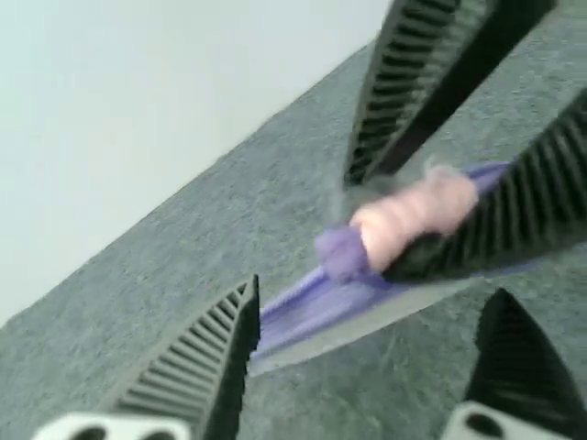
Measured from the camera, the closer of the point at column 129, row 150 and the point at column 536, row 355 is the point at column 536, row 355.
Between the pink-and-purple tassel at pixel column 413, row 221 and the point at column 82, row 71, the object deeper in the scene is the point at column 82, row 71.
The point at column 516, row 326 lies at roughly 10.0 centimeters from the camera.
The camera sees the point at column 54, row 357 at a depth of 42.4 centimeters.
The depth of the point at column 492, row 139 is 42.1 centimeters.
